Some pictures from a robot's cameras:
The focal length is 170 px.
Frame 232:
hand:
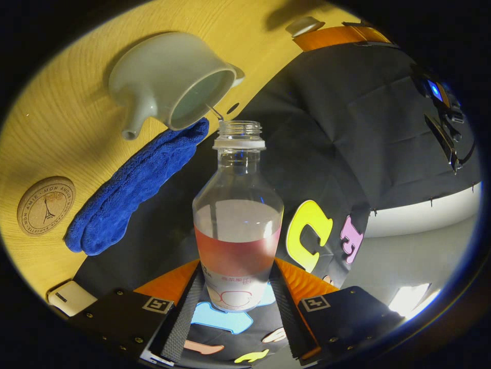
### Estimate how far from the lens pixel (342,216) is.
88.1 centimetres

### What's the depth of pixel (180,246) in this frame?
42.1 centimetres

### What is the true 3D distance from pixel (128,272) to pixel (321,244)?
84.0 centimetres

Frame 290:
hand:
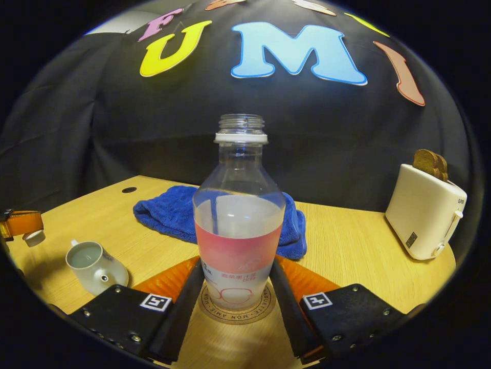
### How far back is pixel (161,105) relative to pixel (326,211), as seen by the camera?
8.5 centimetres

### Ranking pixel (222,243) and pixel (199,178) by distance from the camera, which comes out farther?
pixel (199,178)

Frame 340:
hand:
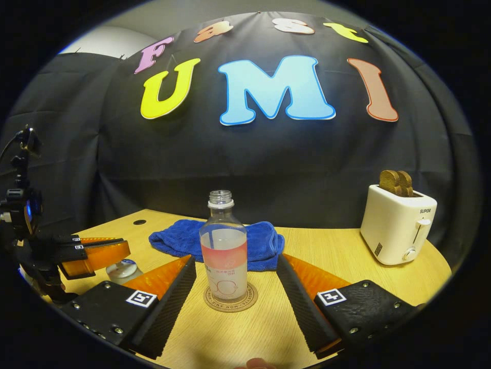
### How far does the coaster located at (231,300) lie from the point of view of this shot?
19.6 centimetres

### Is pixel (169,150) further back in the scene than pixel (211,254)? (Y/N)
Y

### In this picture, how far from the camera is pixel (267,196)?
50.4 centimetres

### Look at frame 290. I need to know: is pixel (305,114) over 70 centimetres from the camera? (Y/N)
N

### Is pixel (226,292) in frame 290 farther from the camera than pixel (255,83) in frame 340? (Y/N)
N

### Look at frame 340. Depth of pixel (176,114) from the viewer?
55.3 centimetres

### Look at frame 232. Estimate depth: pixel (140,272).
33.2 centimetres

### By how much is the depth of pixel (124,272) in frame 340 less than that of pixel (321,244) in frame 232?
55.9 centimetres

